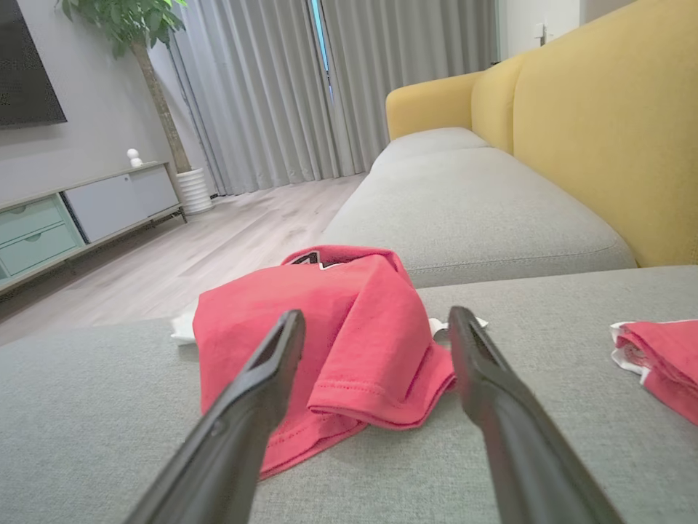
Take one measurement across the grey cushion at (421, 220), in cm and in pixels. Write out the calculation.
True size ≈ 49.3 cm
Endpoints: (327, 229), (581, 205)
Apparent size = √((581 - 327)² + (229 - 205)²) = 255 px
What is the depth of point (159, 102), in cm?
286.8
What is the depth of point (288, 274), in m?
0.28
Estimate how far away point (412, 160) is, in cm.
132.2
